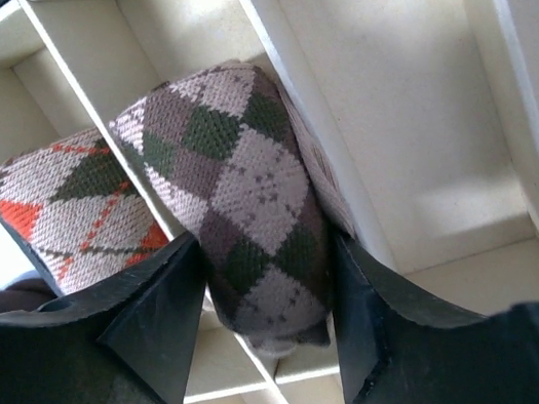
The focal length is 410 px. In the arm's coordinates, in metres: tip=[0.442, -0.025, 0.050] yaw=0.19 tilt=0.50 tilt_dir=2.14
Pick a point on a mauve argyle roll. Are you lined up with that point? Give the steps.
Mauve argyle roll: pixel (242, 197)
Going straight down, the gripper lands at: (267, 234)
Offset right in the image: about 0.000 m
Offset up in the image: about 0.026 m
Image right, in the arm's axes = (cos(yaw), sin(yaw)) = (cos(0.19), sin(0.19)) = (0.982, 0.189)
Image up, in the arm's axes = (-sin(yaw), cos(yaw)) = (-0.189, 0.982)
Move = offset right * image right + offset up * image up = 0.000 * (0.982, 0.189) + 0.026 * (-0.189, 0.982) = (-0.005, 0.026) m
New position = tip + move = (0.442, -0.025) + (-0.005, 0.026) = (0.437, 0.001) m
Length of the move = sqrt((-0.005)^2 + 0.026^2) = 0.026 m
Lined up (within 0.02 m)? 0.026 >= 0.02, so no
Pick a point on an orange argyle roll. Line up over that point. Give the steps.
Orange argyle roll: pixel (68, 197)
Going straight down, the gripper lands at: (267, 234)
Offset right in the image: about -0.059 m
Offset up in the image: about 0.021 m
Image right, in the arm's axes = (cos(yaw), sin(yaw)) = (cos(0.19), sin(0.19)) = (0.982, 0.189)
Image up, in the arm's axes = (-sin(yaw), cos(yaw)) = (-0.189, 0.982)
Move = offset right * image right + offset up * image up = -0.059 * (0.982, 0.189) + 0.021 * (-0.189, 0.982) = (-0.062, 0.009) m
New position = tip + move = (0.442, -0.025) + (-0.062, 0.009) = (0.380, -0.016) m
Length of the move = sqrt((-0.062)^2 + 0.009^2) = 0.063 m
Lined up already (within 0.02 m)? 0.063 >= 0.02, so no
